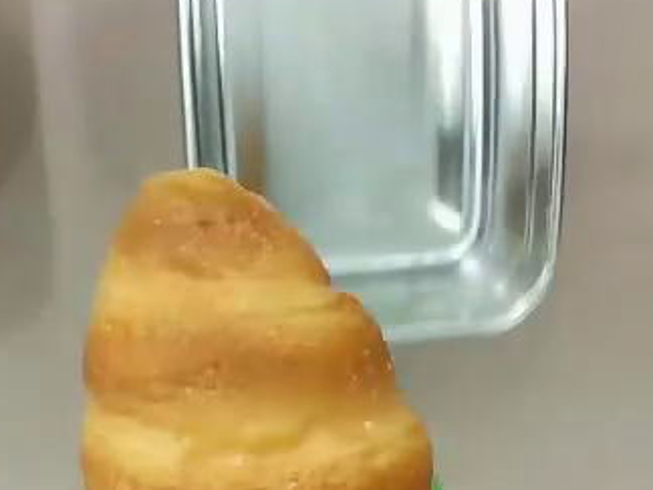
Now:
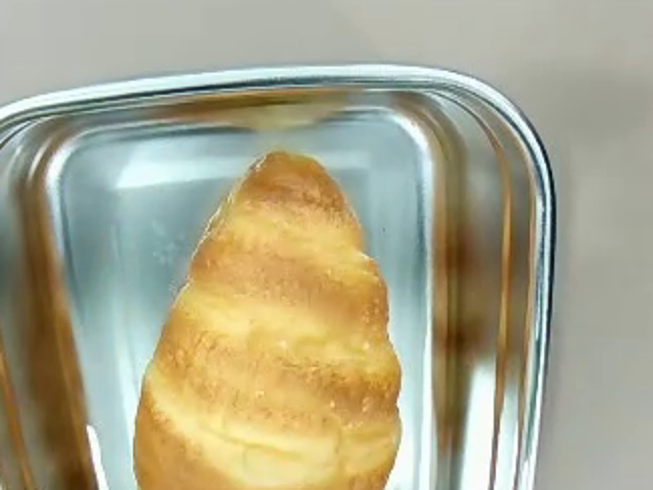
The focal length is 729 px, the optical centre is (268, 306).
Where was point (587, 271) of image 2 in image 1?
out of view
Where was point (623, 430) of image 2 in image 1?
[615, 126]
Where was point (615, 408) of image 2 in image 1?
[607, 106]
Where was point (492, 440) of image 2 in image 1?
[531, 64]
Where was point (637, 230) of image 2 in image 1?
out of view
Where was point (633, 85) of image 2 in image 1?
out of view
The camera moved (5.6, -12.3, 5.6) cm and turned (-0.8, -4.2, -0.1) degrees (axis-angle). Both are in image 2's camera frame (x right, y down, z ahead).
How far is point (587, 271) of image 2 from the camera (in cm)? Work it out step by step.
In image 1: out of view, so can't triangulate
Depth ~ 20.0 cm
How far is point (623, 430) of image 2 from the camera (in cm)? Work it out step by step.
In image 1: (615, 126)
Lens distortion: too large to triangulate
Depth ~ 21.9 cm
